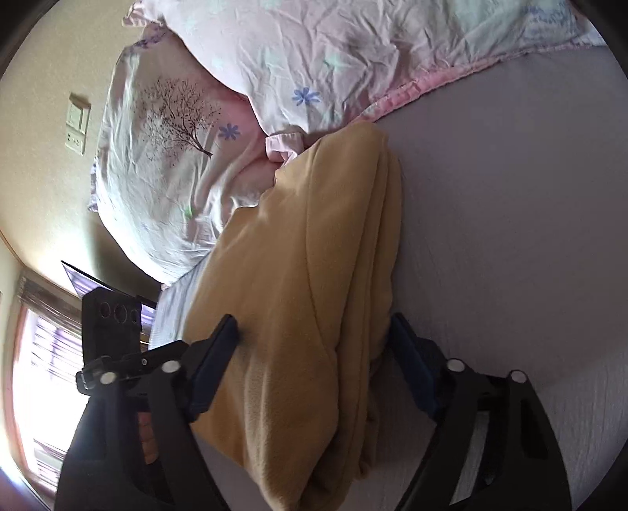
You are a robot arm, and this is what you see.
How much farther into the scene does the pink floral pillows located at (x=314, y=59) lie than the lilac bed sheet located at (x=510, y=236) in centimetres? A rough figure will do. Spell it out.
six centimetres
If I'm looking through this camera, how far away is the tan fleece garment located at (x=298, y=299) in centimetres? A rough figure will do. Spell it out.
eleven centimetres
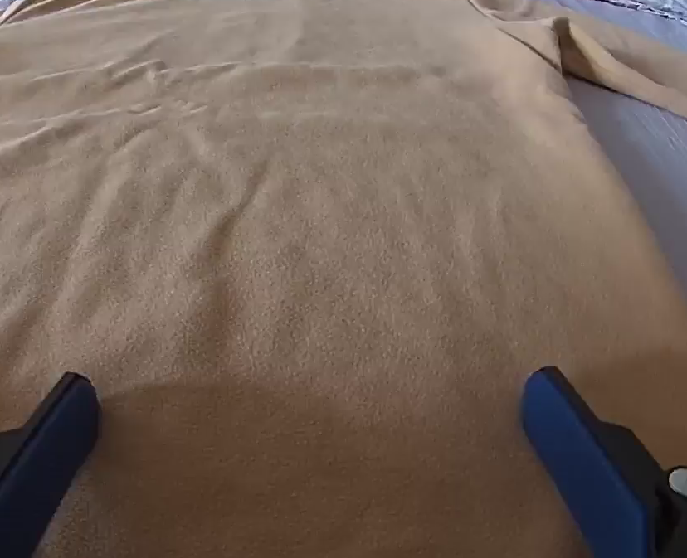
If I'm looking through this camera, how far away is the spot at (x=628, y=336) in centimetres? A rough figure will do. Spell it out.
fourteen centimetres
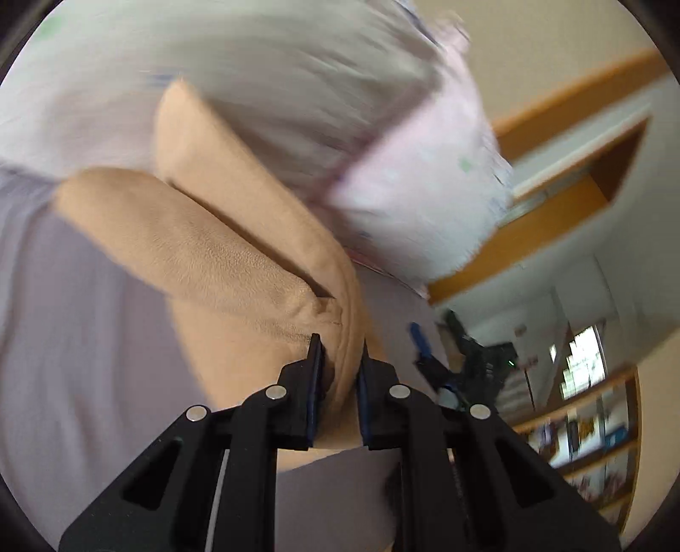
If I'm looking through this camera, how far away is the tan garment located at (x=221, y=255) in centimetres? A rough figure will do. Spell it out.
twelve centimetres
